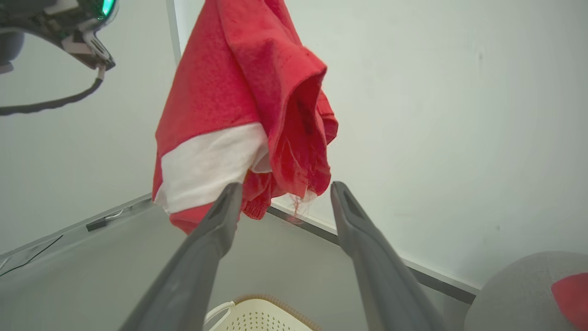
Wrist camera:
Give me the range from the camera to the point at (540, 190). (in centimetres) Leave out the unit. 43.3
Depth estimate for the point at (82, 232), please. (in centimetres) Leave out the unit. 71.7
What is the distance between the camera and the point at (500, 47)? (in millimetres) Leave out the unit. 399
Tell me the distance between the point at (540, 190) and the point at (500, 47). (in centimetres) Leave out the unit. 29.7
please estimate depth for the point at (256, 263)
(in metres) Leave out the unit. 0.604
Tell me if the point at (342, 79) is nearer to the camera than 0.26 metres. No.
